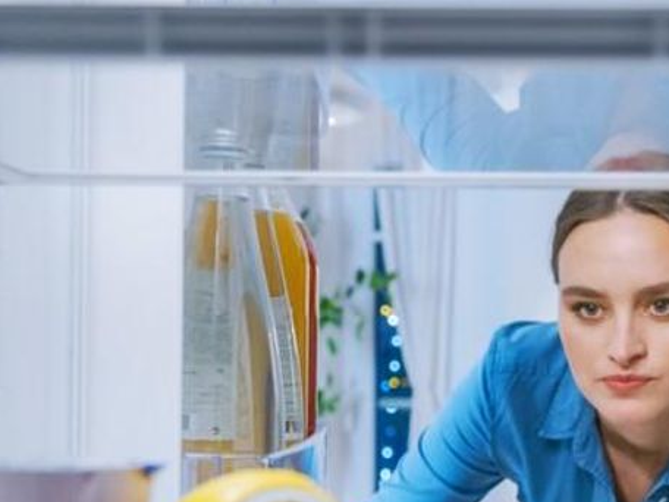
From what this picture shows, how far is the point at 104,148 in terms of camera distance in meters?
1.10

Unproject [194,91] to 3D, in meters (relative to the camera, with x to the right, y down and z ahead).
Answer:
(-0.12, -0.14, 1.26)

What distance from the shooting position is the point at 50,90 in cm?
107

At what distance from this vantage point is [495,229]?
4.39 metres

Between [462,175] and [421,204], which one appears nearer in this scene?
[462,175]

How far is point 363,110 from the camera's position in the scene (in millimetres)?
4535

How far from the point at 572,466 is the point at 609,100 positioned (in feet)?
1.92

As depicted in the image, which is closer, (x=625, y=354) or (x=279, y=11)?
(x=279, y=11)

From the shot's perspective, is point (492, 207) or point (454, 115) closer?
point (454, 115)

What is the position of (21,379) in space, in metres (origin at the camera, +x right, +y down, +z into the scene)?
(-0.22, 0.09, 1.04)

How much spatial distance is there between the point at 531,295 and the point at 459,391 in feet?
8.51

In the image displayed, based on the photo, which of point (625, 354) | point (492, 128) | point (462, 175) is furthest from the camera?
point (625, 354)

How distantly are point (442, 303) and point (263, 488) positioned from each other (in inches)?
145

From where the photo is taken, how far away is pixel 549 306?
4.22m

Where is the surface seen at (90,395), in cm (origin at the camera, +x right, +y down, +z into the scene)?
(-18, 11, 111)

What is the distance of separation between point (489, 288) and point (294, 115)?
10.5 ft

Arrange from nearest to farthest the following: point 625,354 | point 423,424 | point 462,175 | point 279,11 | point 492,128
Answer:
point 279,11 → point 462,175 → point 492,128 → point 625,354 → point 423,424

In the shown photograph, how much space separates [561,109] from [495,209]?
319 centimetres

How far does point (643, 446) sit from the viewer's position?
1.62 meters

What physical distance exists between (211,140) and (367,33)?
25.8 inches

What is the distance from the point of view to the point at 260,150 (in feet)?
4.04

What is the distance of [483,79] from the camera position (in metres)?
1.11

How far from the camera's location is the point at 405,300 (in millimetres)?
4418
